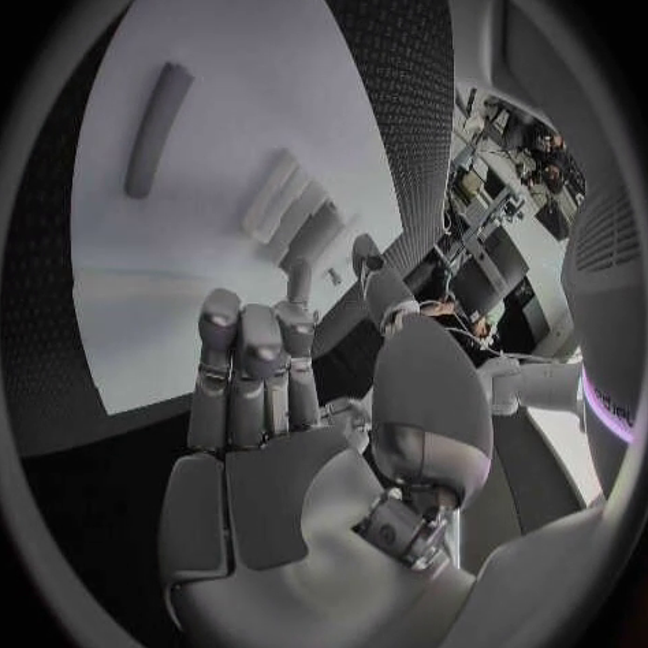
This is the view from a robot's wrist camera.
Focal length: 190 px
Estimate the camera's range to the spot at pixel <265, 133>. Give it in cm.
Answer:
8.0 centimetres
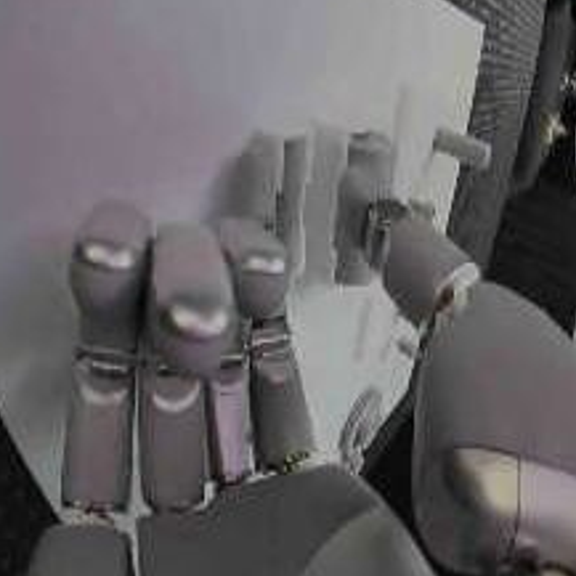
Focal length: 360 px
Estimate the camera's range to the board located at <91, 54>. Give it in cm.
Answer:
8.3 centimetres
